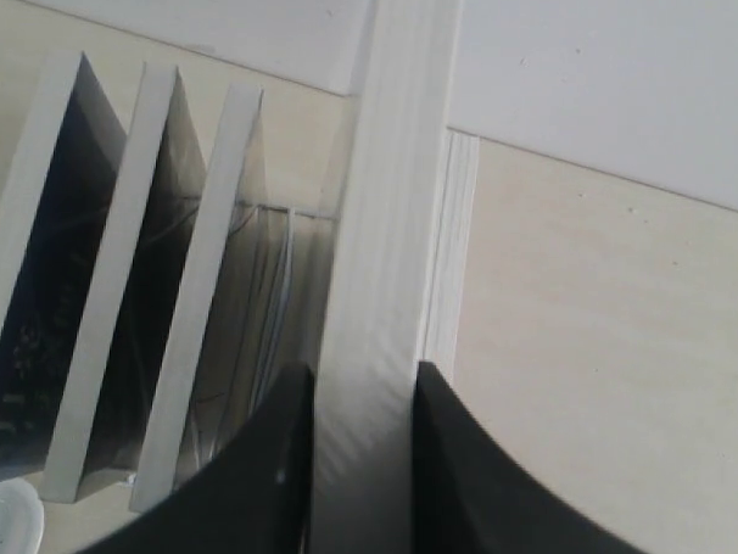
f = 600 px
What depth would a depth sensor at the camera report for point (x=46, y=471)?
7.1 inches
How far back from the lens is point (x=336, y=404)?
3.8 inches
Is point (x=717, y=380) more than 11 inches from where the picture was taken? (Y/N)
Y
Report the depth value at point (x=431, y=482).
3.1 inches
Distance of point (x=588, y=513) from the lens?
16.7 inches
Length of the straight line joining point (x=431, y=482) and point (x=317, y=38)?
14.5 inches
